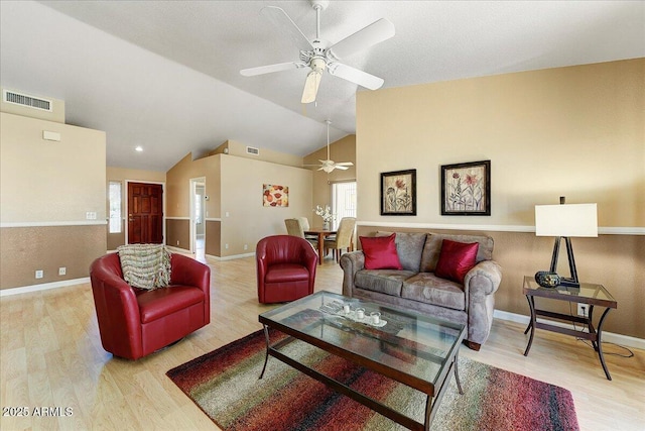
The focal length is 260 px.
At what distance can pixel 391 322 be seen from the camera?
6.41 feet

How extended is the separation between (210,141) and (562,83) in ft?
21.0

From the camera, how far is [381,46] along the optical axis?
2.81m

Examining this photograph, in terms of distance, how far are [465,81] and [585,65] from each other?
104 centimetres

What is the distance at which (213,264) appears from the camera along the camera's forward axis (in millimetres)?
5727

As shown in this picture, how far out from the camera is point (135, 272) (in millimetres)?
2439

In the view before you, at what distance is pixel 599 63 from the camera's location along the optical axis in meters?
2.48

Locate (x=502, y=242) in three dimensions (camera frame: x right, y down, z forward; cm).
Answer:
(203, 31, 296)

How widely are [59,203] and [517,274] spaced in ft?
20.9

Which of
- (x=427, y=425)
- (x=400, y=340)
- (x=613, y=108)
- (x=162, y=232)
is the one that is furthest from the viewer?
(x=162, y=232)

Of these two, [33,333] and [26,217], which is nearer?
[33,333]

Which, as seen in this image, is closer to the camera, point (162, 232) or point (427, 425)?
point (427, 425)

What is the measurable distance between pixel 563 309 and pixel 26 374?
15.3 feet

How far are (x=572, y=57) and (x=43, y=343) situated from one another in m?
5.55

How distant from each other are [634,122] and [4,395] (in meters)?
5.31

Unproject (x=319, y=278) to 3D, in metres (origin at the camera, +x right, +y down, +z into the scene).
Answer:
(-0.04, 1.10, 4.62)

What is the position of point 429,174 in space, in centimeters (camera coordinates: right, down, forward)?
(140, -54, 342)

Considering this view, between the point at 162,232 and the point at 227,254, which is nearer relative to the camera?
the point at 227,254

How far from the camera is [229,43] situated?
2979 millimetres

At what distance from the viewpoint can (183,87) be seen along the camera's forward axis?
4.45 metres

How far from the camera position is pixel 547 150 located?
2.73 metres

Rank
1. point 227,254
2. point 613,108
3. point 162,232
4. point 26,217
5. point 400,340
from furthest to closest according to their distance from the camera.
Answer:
1. point 162,232
2. point 227,254
3. point 26,217
4. point 613,108
5. point 400,340

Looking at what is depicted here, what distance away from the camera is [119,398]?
1.69 m
